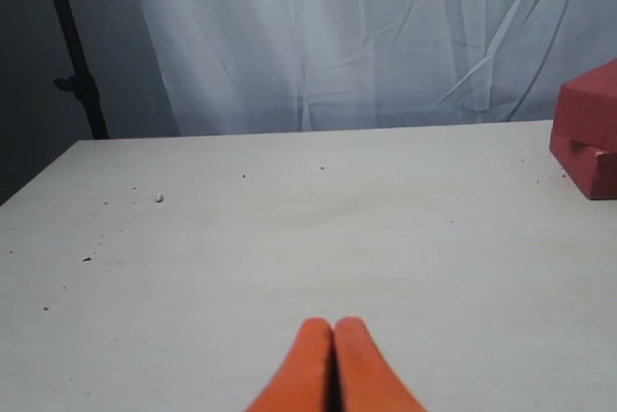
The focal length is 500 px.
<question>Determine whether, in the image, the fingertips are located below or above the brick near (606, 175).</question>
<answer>Below.</answer>
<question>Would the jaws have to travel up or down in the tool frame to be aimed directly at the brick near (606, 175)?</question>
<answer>Down.</answer>
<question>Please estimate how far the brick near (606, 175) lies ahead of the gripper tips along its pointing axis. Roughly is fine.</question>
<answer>36 centimetres.</answer>
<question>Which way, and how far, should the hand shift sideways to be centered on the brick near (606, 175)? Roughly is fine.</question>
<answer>Right: 26 centimetres.</answer>
